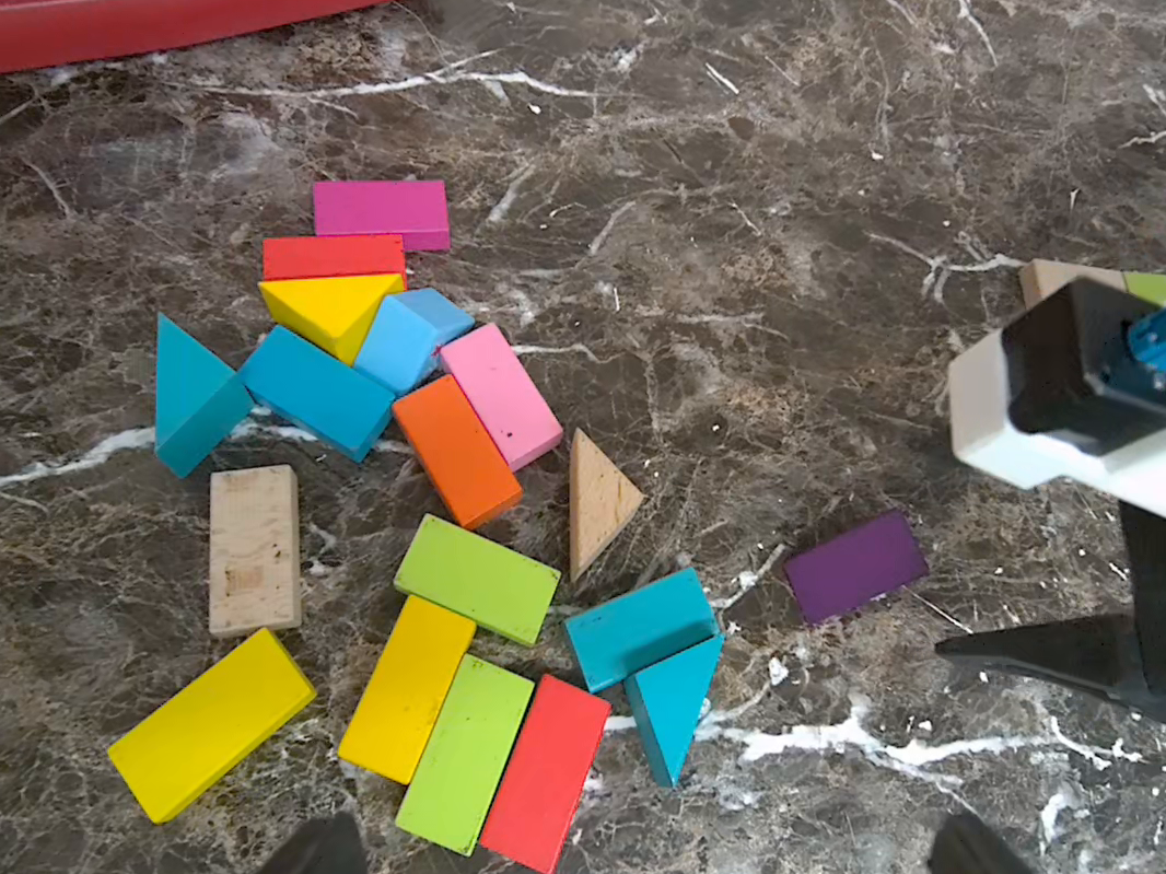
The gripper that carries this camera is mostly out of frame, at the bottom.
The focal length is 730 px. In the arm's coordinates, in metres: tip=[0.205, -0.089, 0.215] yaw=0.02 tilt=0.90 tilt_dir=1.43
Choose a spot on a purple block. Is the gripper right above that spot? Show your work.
Purple block: at (856, 564)
Spot straight below the gripper: (534, 807)
Offset right in the image ~ 0.144 m
Offset up in the image ~ 0.094 m
Image right, in the arm's axes = (cos(yaw), sin(yaw)) = (cos(0.02), sin(0.02)) = (1.000, 0.020)
Image up, in the arm's axes = (-sin(yaw), cos(yaw)) = (-0.020, 1.000)
Move = offset right * image right + offset up * image up = 0.144 * (1.000, 0.020) + 0.094 * (-0.020, 1.000) = (0.142, 0.097) m
Goal = tip + move = (0.205, -0.089) + (0.142, 0.097) = (0.347, 0.008) m
Length of the move = sqrt(0.142**2 + 0.097**2) = 0.172 m
Lined up (within 0.02 m)? 0.172 >= 0.02, so no
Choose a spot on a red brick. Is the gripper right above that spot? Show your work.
Red brick: at (545, 770)
Spot straight below the gripper: (534, 807)
Offset right in the image ~ 0.003 m
Offset up in the image ~ 0.012 m
Image right, in the arm's axes = (cos(yaw), sin(yaw)) = (cos(0.02), sin(0.02)) = (1.000, 0.020)
Image up, in the arm's axes = (-sin(yaw), cos(yaw)) = (-0.020, 1.000)
Move = offset right * image right + offset up * image up = 0.003 * (1.000, 0.020) + 0.012 * (-0.020, 1.000) = (0.003, 0.012) m
Goal = tip + move = (0.205, -0.089) + (0.003, 0.012) = (0.208, -0.077) m
Length of the move = sqrt(0.003**2 + 0.012**2) = 0.012 m
Lined up (within 0.02 m)? 0.012 < 0.02, so yes
